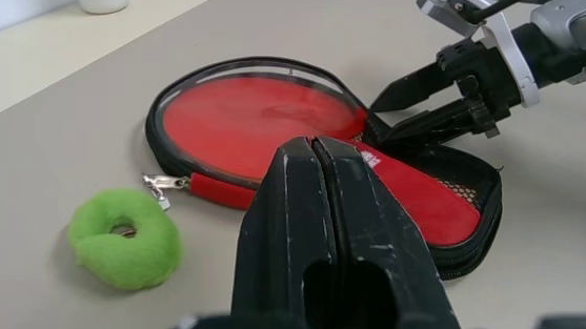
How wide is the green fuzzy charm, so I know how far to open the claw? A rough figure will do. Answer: approx. 2 in
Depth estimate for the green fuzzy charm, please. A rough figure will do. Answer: approx. 9 in
